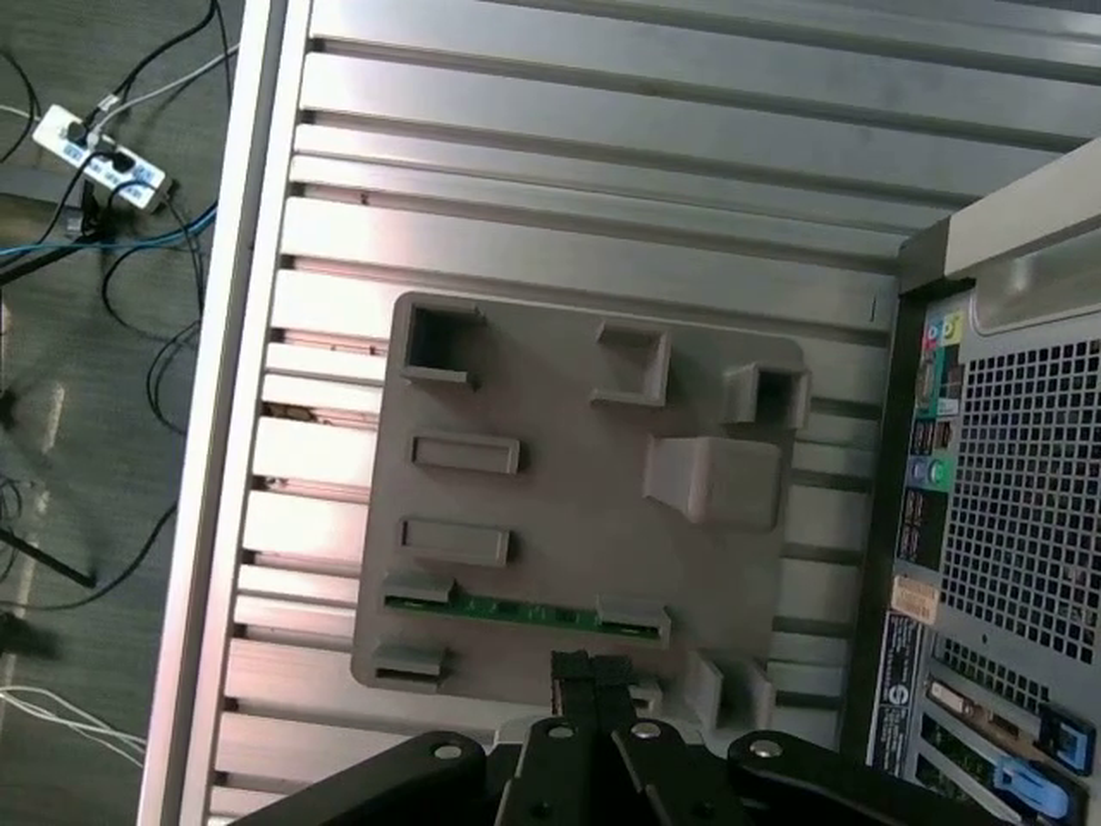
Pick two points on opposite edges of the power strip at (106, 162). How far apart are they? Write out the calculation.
Actual size ≈ 23.4 cm
Opposite edges: (40, 121), (161, 197)
Size in pixels = √((161 - 40)² + (197 - 121)²) = 143 px
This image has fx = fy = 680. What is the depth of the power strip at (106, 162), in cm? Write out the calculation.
Distance = focal length × actual size / size in pixels = 680 × 23.4 / 143 = 111.3 cm
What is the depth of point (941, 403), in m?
0.32
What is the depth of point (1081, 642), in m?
0.22
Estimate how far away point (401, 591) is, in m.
0.33
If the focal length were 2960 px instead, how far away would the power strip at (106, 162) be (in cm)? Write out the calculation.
Distance = focal length × actual size / size in pixels = 2960 × 23.4 / 143 = 484.4 cm
